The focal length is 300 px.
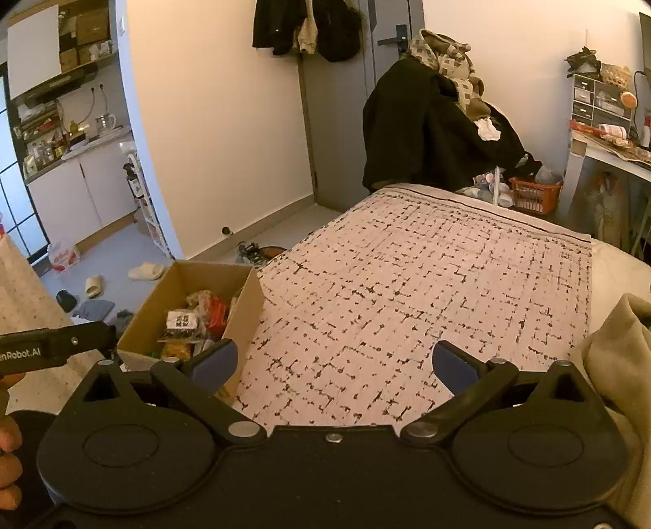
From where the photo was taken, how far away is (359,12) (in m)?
1.052

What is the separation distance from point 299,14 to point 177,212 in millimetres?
1099

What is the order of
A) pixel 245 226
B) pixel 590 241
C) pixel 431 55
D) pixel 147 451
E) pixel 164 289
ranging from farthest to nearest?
1. pixel 245 226
2. pixel 431 55
3. pixel 590 241
4. pixel 164 289
5. pixel 147 451

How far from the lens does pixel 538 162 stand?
775mm

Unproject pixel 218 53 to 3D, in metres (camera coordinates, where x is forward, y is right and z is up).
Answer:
(1.095, -0.547, 1.008)

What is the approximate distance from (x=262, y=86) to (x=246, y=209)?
679 mm

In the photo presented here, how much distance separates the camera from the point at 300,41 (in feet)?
3.761

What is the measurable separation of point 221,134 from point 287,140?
0.430m

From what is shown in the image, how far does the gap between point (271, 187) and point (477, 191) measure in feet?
3.896

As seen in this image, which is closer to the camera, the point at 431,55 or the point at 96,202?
the point at 431,55

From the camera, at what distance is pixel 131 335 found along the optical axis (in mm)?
345

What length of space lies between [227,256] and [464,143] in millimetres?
1232

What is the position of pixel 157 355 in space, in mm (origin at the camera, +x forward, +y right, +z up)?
(387, -266, -134)

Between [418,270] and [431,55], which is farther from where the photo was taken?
[431,55]

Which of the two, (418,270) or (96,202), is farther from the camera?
(96,202)

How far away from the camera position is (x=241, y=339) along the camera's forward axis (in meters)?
0.406

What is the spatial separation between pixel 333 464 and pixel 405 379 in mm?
339

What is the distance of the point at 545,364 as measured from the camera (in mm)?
316

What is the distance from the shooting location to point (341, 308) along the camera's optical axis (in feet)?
1.598

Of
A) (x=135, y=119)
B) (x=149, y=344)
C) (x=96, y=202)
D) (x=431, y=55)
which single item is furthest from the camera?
(x=96, y=202)

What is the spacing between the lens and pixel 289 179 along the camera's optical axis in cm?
174.1

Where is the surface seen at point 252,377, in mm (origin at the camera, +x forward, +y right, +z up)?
(398, -116, -156)

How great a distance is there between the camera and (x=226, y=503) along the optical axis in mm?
35
